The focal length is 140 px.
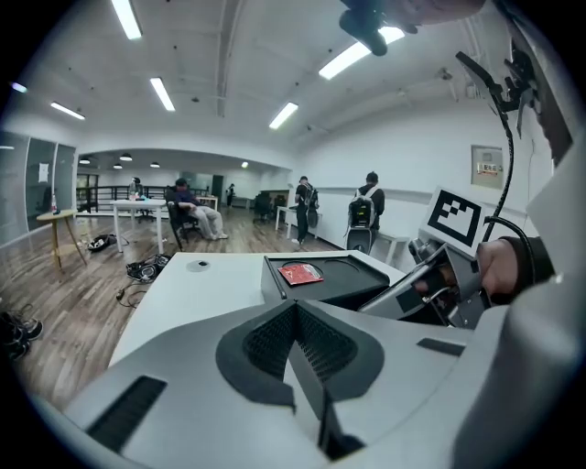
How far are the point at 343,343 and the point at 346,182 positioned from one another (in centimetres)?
320.5

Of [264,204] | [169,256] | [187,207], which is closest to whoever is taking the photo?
[169,256]

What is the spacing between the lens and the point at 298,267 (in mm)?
260

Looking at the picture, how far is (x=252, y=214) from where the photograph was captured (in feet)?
16.99

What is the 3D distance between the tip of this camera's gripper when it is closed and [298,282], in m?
0.11

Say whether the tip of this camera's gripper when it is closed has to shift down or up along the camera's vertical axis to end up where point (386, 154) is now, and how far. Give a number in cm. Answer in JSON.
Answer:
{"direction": "up", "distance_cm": 143.8}

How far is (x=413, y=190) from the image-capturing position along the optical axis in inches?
66.38

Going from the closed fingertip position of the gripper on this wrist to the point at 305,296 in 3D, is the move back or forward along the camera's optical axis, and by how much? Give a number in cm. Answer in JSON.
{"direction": "forward", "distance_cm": 8.0}

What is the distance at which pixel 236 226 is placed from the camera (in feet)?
12.00

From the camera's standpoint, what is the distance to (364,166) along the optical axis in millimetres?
2406

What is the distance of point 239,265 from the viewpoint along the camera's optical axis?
384mm

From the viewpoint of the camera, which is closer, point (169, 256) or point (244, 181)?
point (169, 256)

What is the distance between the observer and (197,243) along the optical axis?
2.16m

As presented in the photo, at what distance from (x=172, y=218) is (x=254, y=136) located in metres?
3.37

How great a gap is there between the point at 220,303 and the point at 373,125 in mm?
3407

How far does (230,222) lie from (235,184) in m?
1.73

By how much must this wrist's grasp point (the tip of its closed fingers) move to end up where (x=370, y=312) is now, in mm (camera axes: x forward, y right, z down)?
(21, 77, 36)

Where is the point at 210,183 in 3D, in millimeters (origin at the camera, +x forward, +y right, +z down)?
(4290, -2938, -1721)

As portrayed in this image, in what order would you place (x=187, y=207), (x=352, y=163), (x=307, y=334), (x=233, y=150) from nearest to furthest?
(x=307, y=334)
(x=187, y=207)
(x=352, y=163)
(x=233, y=150)

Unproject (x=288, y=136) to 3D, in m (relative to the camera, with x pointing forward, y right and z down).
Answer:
(3.854, -0.158, -3.050)

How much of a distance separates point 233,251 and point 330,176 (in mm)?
2754

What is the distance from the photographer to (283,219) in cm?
501.5

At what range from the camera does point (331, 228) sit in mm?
3268

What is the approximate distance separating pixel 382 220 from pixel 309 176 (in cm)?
255.5

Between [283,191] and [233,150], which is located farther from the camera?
[283,191]

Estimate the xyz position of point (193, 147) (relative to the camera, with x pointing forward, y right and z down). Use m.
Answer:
(2.941, -2.731, -2.313)

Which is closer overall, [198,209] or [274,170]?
[198,209]
